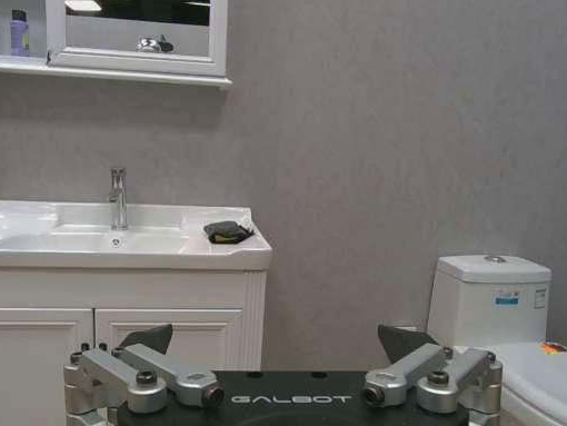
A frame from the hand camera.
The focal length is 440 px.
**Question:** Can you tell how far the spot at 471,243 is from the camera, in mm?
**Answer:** 1552 millimetres

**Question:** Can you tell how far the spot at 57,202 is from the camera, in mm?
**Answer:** 1263 millimetres

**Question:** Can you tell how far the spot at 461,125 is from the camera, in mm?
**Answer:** 1482 millimetres

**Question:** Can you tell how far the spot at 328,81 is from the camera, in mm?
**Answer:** 1378 millimetres

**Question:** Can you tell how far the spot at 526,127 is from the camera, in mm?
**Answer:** 1524 millimetres

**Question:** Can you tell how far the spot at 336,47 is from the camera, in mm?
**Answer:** 1367 millimetres

